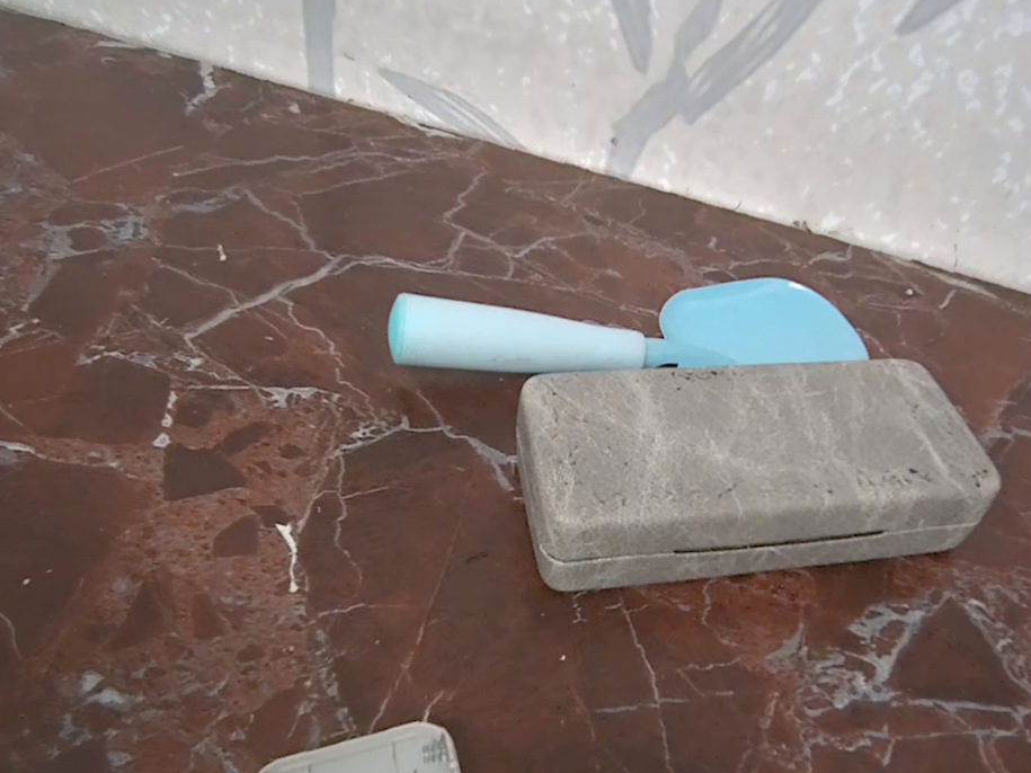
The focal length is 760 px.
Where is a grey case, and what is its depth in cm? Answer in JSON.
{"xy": [689, 474], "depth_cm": 24.5}
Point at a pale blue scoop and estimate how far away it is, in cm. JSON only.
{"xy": [756, 319], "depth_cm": 33.7}
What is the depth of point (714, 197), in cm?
46.6
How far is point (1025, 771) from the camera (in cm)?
23.2
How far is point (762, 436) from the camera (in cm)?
26.1
